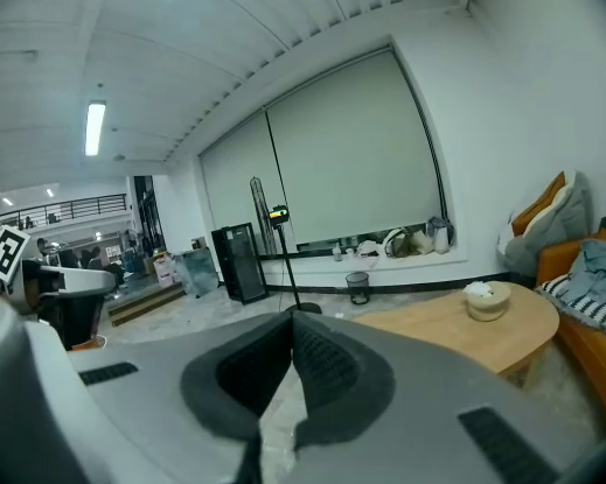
* **depth of the spot at (416, 96):** 1.2 m
* **more distant: the spot at (432, 307) or the spot at (286, 161):** The spot at (286, 161)
* **viewer distance to the spot at (273, 125):** 1.9 m
* **the spot at (313, 146) z-depth:** 1.8 m
* **est. distance the spot at (416, 96) to the spot at (432, 307):** 1.8 m
